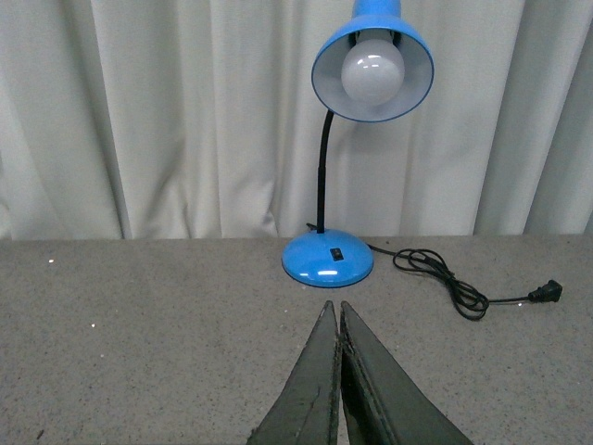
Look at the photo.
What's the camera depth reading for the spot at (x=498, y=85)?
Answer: 0.517 metres from the camera.
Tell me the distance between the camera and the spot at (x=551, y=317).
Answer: It's 0.460 metres away.
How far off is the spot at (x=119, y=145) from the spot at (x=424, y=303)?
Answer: Close to 0.493 metres.
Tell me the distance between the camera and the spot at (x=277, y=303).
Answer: Depth: 0.489 metres.
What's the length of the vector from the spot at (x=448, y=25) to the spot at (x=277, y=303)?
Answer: About 0.443 metres apart.
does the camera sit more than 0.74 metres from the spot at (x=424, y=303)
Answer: No
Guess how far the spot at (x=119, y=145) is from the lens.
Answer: The spot at (x=119, y=145) sits about 0.549 metres away.
